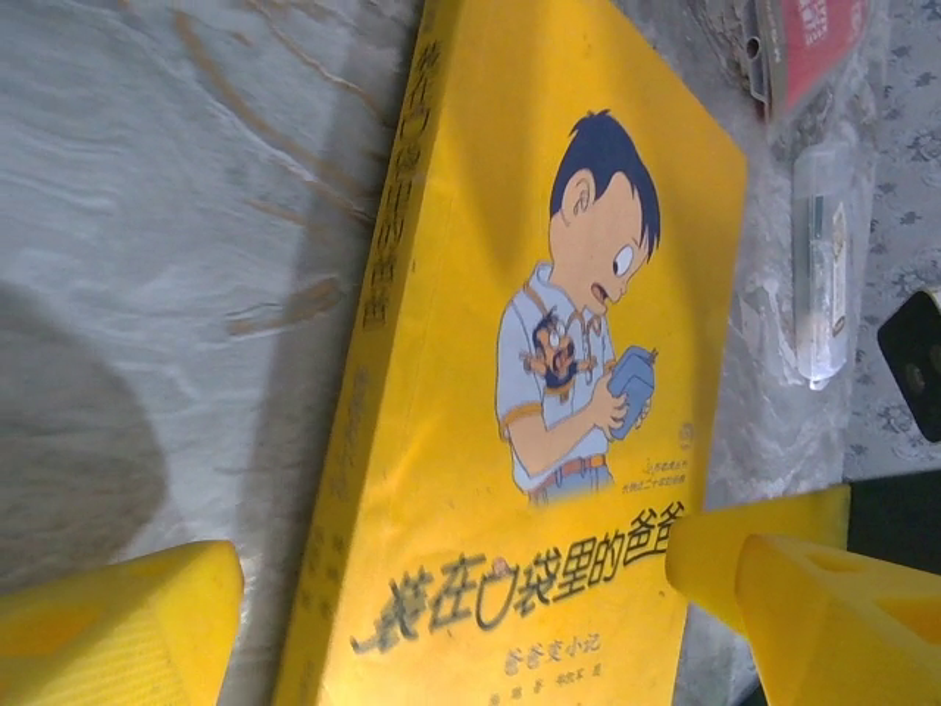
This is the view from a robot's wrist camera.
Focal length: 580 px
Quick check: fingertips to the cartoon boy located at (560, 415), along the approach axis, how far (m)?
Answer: Approx. 0.058 m.
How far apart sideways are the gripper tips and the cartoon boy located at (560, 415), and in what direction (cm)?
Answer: 1.9 cm to the right, more or less.
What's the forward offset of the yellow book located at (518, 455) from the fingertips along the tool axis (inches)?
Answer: Around 1.8 in forward.
